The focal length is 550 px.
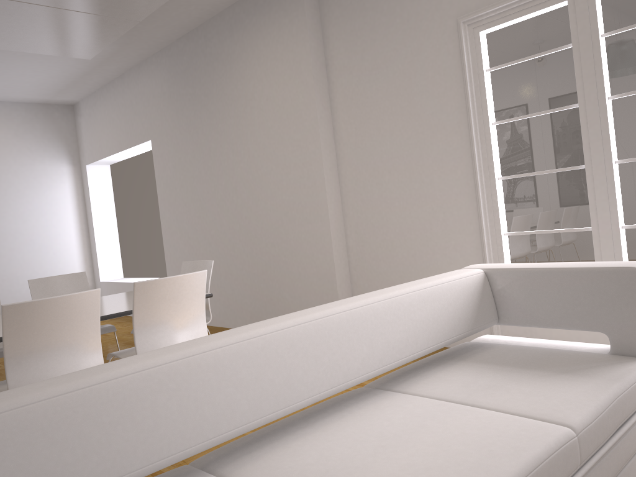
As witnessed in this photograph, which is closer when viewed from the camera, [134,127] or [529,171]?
[529,171]

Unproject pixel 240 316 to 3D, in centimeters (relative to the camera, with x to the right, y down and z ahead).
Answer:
(-88, 101, 624)

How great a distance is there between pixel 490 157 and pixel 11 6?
430 centimetres

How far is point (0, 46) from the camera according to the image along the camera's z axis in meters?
5.75

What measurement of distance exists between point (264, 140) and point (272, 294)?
1.61 meters

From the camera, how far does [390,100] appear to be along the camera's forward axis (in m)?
4.64

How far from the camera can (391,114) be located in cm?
465

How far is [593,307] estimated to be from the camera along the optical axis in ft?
7.12

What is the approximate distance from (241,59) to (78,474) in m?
5.13

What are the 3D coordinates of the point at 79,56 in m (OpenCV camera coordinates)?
(-2.76, -1.96, 6.35)

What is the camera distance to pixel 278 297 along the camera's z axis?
5.71 m

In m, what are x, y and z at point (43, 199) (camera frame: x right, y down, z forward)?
(-4.39, -0.44, 8.80)

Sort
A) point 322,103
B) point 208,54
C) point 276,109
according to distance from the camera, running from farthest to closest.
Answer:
point 208,54, point 276,109, point 322,103

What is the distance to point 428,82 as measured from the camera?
171 inches

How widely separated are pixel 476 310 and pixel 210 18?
16.3 ft

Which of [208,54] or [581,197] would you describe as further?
[208,54]

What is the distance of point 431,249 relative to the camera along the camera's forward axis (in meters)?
4.49

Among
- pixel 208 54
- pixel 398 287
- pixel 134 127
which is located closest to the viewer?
pixel 398 287

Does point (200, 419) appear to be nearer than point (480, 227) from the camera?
Yes

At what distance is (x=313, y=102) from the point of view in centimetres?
506

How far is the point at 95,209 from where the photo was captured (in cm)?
913

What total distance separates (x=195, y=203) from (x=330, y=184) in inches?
89.6

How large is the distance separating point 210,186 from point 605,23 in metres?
4.35
